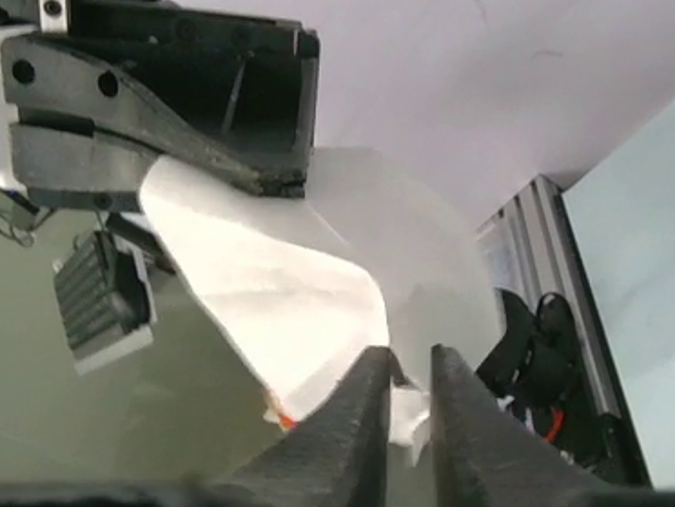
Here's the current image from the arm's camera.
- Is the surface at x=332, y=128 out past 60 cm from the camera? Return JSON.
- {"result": true}
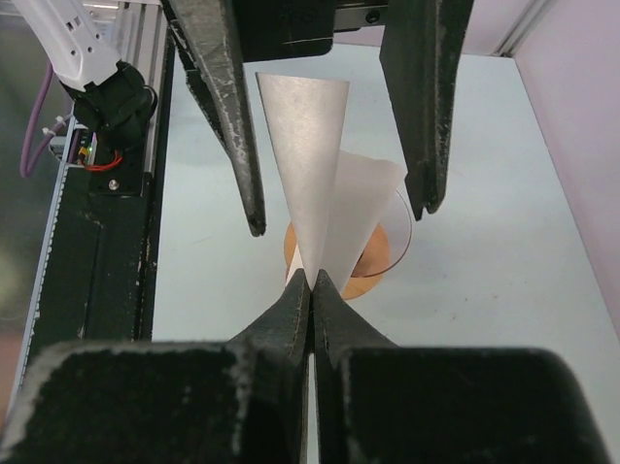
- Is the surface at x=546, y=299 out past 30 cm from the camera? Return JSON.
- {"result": true}
